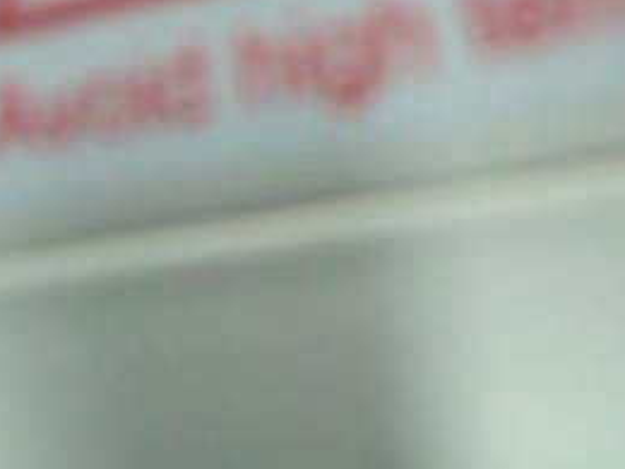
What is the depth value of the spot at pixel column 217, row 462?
Approximately 4.0 in
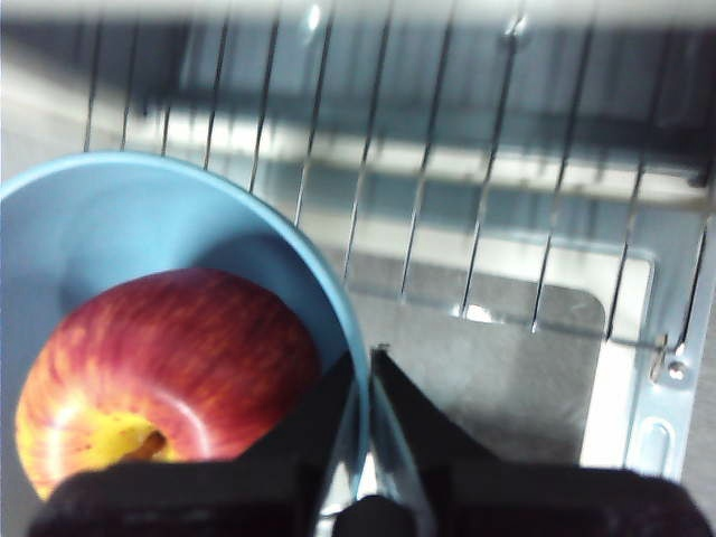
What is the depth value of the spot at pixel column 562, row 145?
Approximately 9.6 in
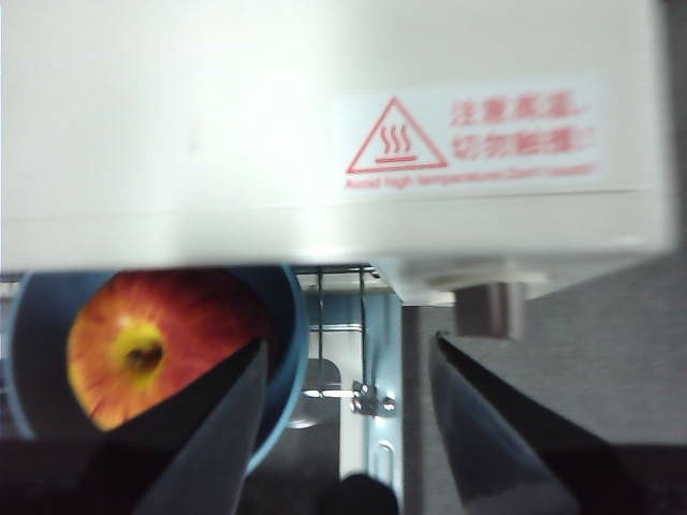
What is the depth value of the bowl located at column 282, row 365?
Approximately 7.3 in
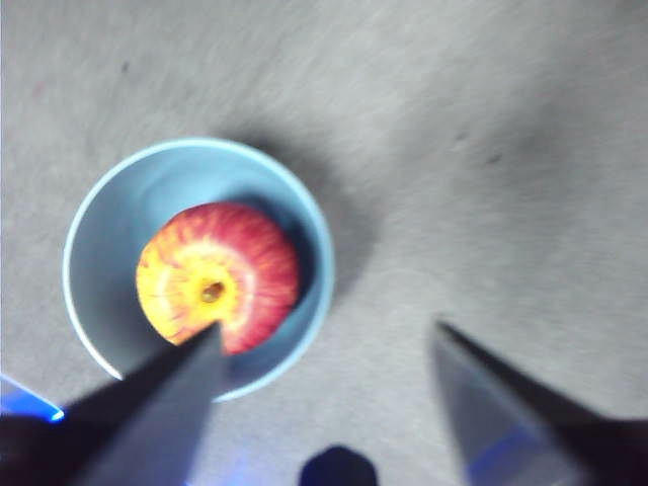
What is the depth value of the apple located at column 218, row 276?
Approximately 8.0 in
